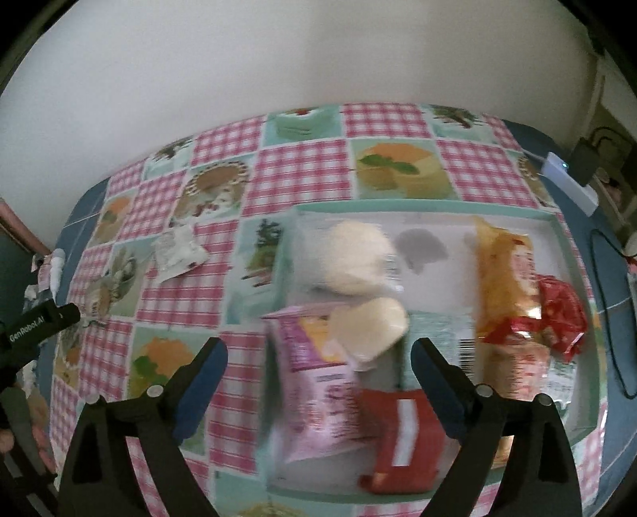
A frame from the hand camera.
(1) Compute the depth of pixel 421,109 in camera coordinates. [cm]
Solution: 29.7 cm
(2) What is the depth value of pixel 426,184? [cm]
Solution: 24.5 cm
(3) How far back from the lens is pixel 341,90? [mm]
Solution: 325 mm
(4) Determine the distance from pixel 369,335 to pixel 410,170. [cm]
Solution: 21.2 cm
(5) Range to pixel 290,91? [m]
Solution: 0.328 m
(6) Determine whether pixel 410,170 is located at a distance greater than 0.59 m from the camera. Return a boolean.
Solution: false
